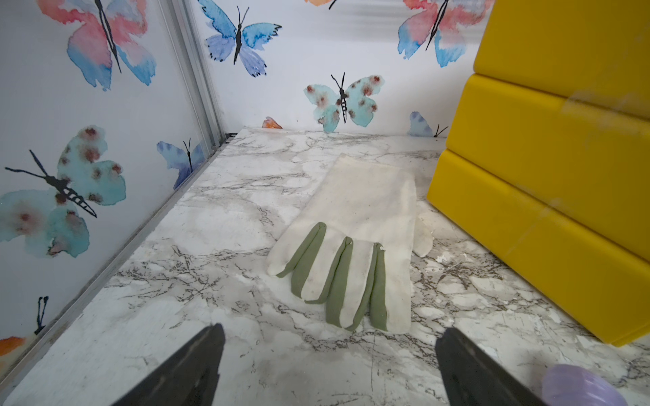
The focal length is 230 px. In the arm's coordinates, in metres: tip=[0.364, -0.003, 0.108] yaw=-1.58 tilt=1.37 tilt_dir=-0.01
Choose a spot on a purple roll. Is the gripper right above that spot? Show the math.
Purple roll: pixel (581, 386)
Going straight down, the gripper lands at: (325, 403)
Error right in the image ~ 0.161 m
Error up in the image ~ 0.003 m
Image right, in the arm's axes = (cos(yaw), sin(yaw)) = (cos(-1.58), sin(-1.58)) = (-0.009, -1.000)
Image up, in the arm's axes = (-sin(yaw), cos(yaw)) = (1.000, -0.009)
Move = error right * image right + error up * image up = 0.161 * (-0.009, -1.000) + 0.003 * (1.000, -0.009) = (0.002, -0.161) m
New position = tip + move = (0.364, -0.003) + (0.002, -0.161) = (0.366, -0.164) m
Length of the move = sqrt(0.002**2 + (-0.161)**2) = 0.161 m
Lined up (within 0.02 m)? 0.161 >= 0.02, so no
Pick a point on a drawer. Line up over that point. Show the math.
Drawer: pixel (549, 196)
Going straight down, the gripper lands at: (325, 403)
Error right in the image ~ 0.190 m
Error up in the image ~ 0.117 m
Image right, in the arm's axes = (cos(yaw), sin(yaw)) = (cos(-1.58), sin(-1.58)) = (-0.009, -1.000)
Image up, in the arm's axes = (-sin(yaw), cos(yaw)) = (1.000, -0.009)
Move = error right * image right + error up * image up = 0.190 * (-0.009, -1.000) + 0.117 * (1.000, -0.009) = (0.115, -0.191) m
New position = tip + move = (0.364, -0.003) + (0.115, -0.191) = (0.479, -0.194) m
Length of the move = sqrt(0.115**2 + (-0.191)**2) = 0.223 m
Lined up to begin with (within 0.02 m)? 0.223 >= 0.02, so no
